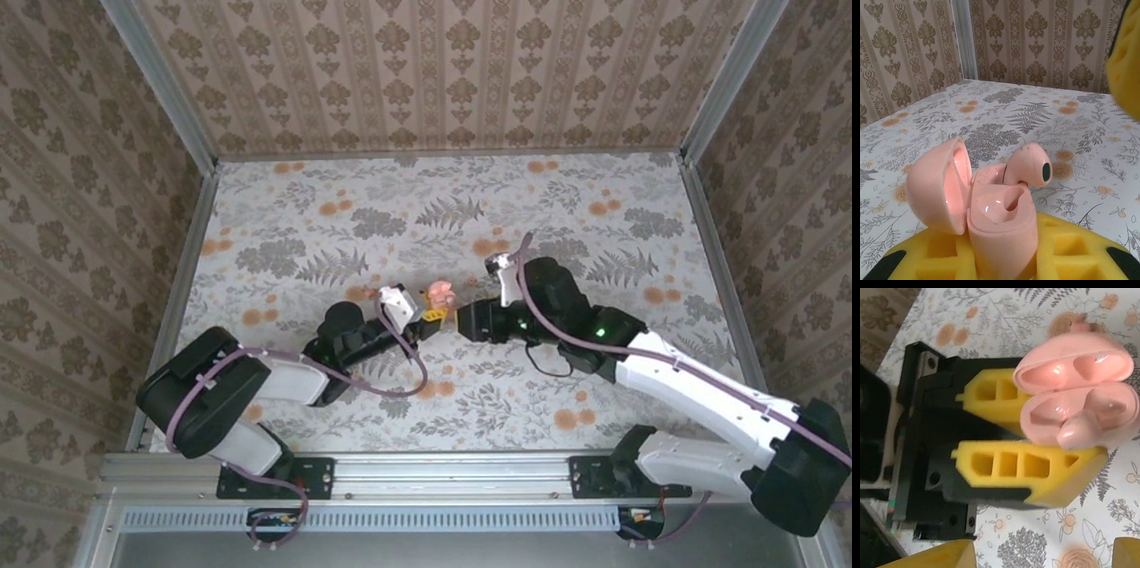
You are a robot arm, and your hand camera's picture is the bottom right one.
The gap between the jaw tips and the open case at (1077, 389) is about 6.7 centimeters.
